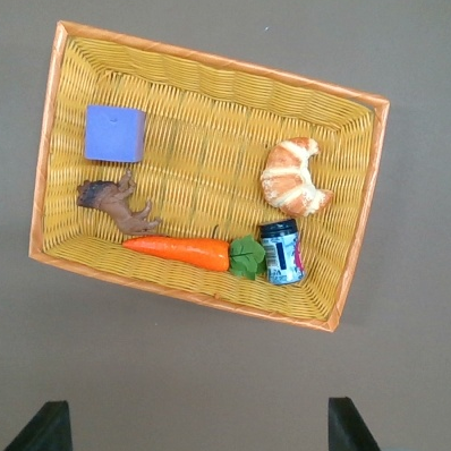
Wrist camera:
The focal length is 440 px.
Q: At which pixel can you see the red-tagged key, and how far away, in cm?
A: Red-tagged key not found
Q: Point to a yellow tray, then give the depth in cm.
A: (341, 198), 55 cm
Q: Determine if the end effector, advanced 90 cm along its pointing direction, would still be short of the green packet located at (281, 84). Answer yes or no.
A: Can't see any green packet
